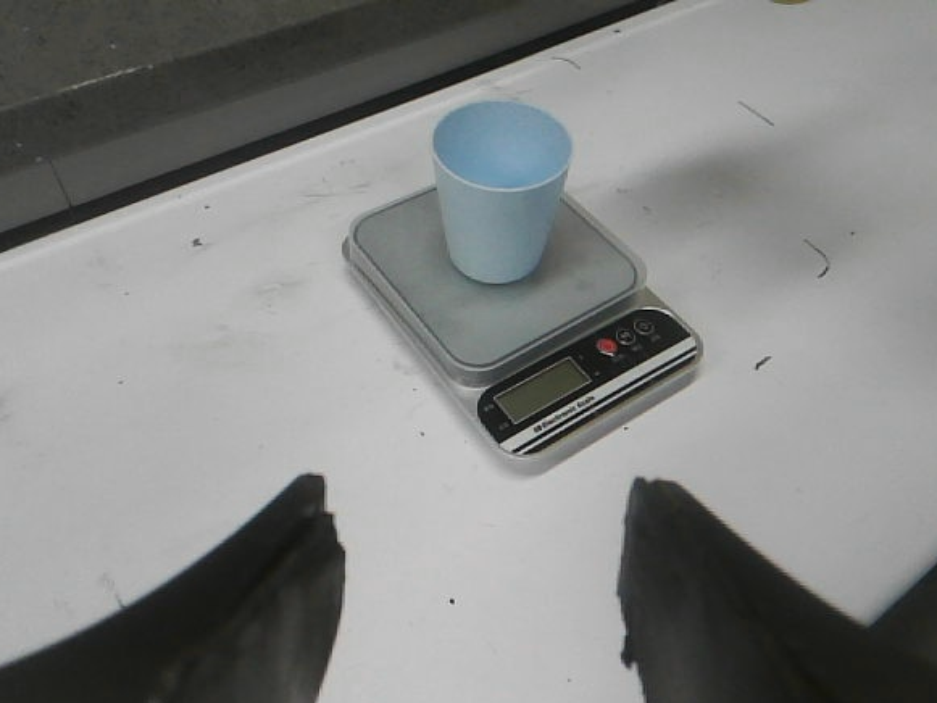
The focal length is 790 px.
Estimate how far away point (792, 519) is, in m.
0.420
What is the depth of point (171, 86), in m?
0.508
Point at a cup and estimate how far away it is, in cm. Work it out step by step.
Pixel: (502, 153)
Endpoints: (502, 102), (502, 282)
Size in the image = 282 - 102 = 180 px
True size ≈ 10.0 cm
Distance = focal length * true size / size in the image = 790 * 10.0 / 180 = 43.9 cm
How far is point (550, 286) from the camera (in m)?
0.470
